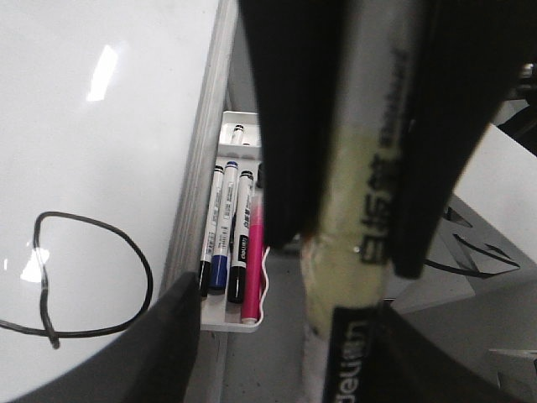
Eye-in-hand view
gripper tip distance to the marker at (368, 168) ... 58 mm.
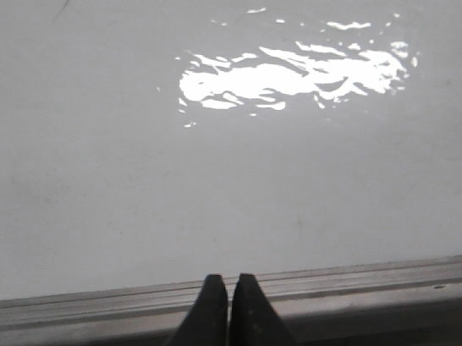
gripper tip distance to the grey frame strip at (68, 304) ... 69 mm.
